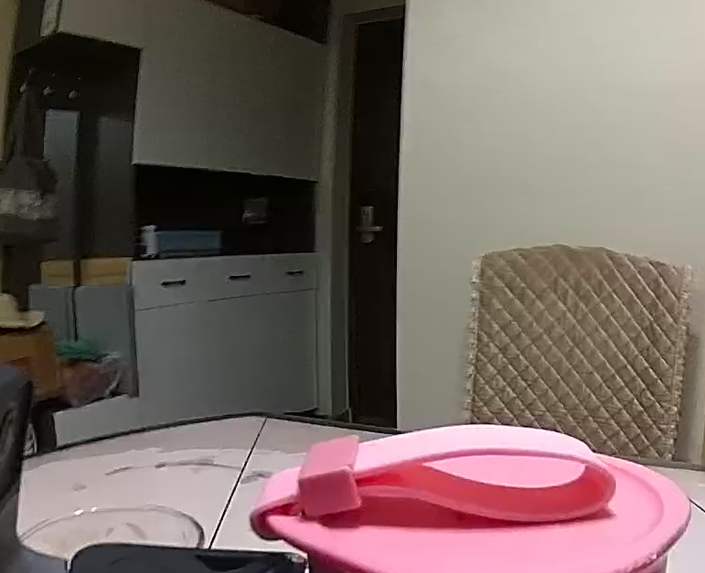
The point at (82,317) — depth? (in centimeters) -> 255 centimeters.
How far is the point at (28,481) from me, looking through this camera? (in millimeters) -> 578 millimeters.
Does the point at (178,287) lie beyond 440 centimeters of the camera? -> No.
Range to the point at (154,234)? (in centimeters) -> 269 centimeters.
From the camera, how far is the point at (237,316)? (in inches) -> 115 inches.
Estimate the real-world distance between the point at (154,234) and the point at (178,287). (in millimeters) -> 254 millimeters.
